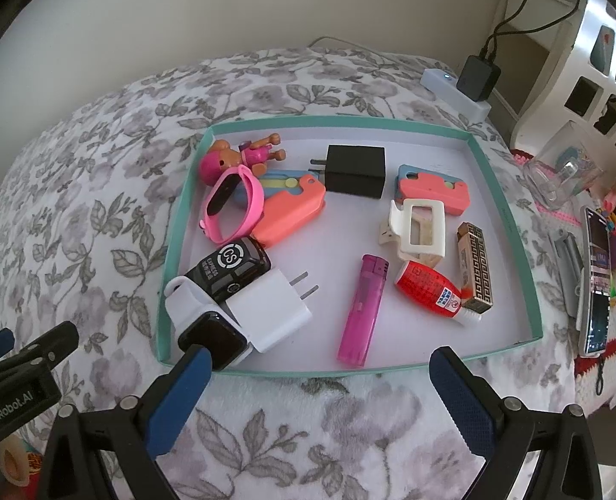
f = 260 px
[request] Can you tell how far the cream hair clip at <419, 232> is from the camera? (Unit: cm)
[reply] I'd estimate 19 centimeters.
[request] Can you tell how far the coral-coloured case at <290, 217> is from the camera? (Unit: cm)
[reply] I'd estimate 20 centimeters.
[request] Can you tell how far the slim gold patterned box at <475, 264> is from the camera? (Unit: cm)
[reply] I'd estimate 17 centimeters.
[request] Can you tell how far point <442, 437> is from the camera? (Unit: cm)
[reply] I'd estimate 14 centimeters.
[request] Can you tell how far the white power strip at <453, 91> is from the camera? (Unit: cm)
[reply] I'd estimate 30 centimeters.
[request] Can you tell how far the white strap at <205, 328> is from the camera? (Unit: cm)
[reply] I'd estimate 13 centimeters.
